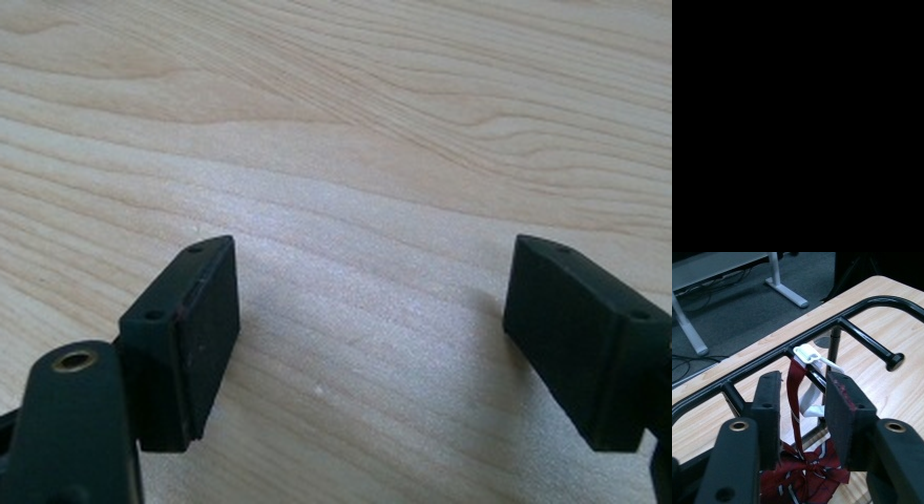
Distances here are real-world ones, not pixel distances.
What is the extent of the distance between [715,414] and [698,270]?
1347 mm

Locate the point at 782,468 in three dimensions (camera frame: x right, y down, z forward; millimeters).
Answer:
(-14, 81, 203)

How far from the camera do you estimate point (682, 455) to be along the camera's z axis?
0.296 metres

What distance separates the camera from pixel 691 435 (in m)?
0.314

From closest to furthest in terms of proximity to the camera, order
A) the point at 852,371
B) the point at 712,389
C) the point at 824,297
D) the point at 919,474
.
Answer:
the point at 919,474 → the point at 712,389 → the point at 852,371 → the point at 824,297

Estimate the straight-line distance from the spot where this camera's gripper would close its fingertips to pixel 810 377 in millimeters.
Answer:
13

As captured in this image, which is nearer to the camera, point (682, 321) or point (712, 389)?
point (712, 389)

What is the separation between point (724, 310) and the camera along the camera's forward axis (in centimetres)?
159.5

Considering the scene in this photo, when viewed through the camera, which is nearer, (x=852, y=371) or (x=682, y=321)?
(x=852, y=371)

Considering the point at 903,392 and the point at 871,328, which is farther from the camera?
the point at 871,328

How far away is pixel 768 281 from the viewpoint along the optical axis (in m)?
1.754

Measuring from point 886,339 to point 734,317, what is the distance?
4.317 ft

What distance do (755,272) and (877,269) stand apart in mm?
1038

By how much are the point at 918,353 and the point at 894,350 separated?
0.036 metres

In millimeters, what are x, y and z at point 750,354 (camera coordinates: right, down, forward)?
(-88, -43, 410)

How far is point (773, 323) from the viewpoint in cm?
147.5

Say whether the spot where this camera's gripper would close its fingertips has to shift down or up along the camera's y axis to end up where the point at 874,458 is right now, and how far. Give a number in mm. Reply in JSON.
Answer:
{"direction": "down", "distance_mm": 18}

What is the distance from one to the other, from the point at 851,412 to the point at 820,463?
165 millimetres

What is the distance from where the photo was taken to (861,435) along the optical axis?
0.076 m

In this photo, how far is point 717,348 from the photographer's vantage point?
1352mm

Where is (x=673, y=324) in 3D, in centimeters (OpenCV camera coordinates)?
(-86.8, -37.0, 152.2)

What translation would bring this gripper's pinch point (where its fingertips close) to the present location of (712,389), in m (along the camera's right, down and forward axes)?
(-0.050, -0.001, 0.012)

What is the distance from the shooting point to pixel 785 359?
0.397 meters

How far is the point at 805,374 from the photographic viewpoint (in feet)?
0.424

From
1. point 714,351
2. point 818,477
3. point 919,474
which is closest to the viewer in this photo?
point 919,474

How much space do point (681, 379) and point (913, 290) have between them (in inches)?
45.53

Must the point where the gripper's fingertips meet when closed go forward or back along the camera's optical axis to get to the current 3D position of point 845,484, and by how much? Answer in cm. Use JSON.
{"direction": "forward", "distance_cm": 14.7}
